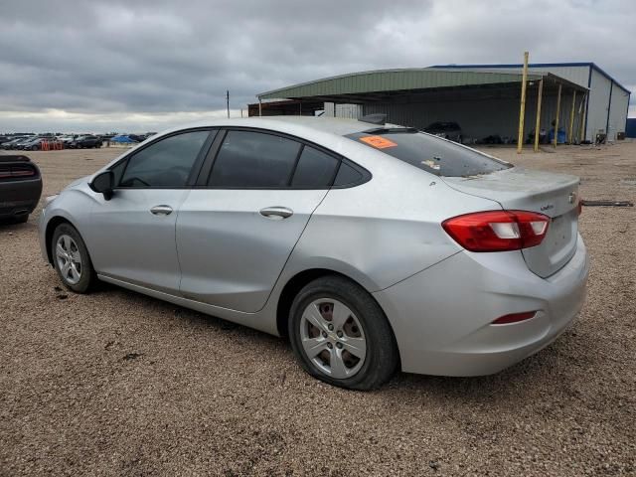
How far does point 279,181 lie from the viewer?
3162mm

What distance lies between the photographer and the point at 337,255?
2744 mm

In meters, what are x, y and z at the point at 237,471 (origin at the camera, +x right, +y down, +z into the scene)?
(-0.36, 1.04, 2.32)

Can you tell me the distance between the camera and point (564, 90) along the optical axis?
125ft

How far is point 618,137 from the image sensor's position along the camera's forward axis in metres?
54.3

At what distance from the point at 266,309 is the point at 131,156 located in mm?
1842

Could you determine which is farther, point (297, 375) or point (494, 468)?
point (297, 375)

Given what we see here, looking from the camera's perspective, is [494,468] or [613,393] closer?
[494,468]

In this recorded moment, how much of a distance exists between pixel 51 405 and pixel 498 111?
4448 centimetres

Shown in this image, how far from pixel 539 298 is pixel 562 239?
21.9 inches

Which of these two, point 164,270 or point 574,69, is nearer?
point 164,270

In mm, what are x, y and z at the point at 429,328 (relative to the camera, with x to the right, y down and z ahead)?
(548, 441, 2555)

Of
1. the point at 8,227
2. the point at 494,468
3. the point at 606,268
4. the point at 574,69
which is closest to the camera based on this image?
the point at 494,468

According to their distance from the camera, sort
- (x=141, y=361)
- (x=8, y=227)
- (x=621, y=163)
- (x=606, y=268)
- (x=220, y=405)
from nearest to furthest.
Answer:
(x=220, y=405)
(x=141, y=361)
(x=606, y=268)
(x=8, y=227)
(x=621, y=163)

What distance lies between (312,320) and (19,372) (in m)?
1.88

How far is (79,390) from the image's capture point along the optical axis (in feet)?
9.89

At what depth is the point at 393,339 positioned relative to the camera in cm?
271

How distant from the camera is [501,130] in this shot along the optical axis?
4284cm

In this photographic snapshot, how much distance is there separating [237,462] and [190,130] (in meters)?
2.37

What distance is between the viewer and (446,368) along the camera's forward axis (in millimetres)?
2600

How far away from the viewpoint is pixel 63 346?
11.8ft

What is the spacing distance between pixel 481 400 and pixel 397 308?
0.77 metres

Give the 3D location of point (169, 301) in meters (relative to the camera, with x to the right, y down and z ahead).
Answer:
(-1.10, 0.47, 3.87)
